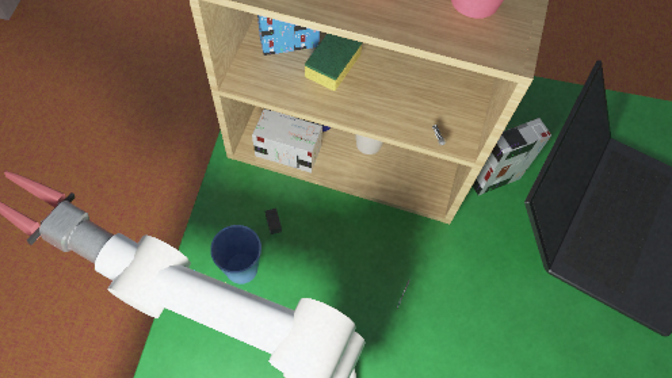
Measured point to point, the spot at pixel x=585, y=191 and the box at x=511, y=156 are 214 mm apart.
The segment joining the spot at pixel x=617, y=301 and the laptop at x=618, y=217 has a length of 158 mm.
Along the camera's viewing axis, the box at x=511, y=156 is 989 mm out.
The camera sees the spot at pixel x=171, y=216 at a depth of 1713 mm.
